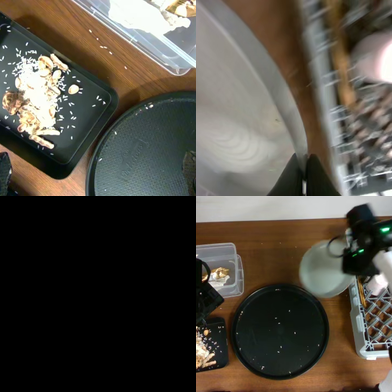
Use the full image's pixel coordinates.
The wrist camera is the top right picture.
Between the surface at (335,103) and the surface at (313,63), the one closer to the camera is the surface at (313,63).
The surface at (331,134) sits 284 mm from the camera.
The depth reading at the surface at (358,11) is 268 mm.
